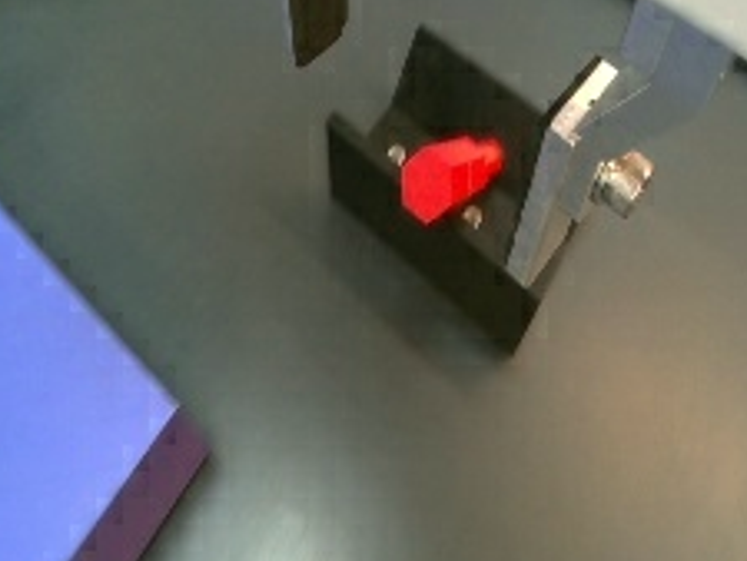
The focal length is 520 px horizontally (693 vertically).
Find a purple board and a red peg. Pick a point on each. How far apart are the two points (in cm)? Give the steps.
Purple board: pixel (74, 456), depth ≈ 18.4 cm
Red peg: pixel (439, 177), depth ≈ 20.3 cm
Difference in the image plane ≈ 15.3 cm
Depth difference = 20.3 - 18.4 = 1.9 cm
Distance = sqrt(difference in the image plane^2 + depth difference^2) = sqrt(15.3^2 + 1.9^2) = 15.4 cm
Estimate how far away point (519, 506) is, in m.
0.23
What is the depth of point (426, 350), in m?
0.26
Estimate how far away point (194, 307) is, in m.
0.27
